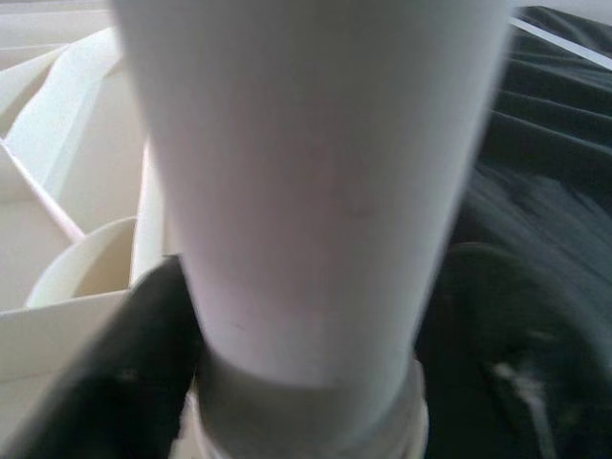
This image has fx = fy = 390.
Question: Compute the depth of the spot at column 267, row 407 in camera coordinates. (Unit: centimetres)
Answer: 6.3 centimetres.

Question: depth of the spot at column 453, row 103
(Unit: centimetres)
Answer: 6.1 centimetres.

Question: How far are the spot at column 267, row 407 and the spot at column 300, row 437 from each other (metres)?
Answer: 0.007 metres.

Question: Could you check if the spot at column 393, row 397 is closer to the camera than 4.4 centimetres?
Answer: No.

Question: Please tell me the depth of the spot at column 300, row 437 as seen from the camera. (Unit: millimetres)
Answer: 63 millimetres.

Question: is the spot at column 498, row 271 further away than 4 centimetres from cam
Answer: Yes.

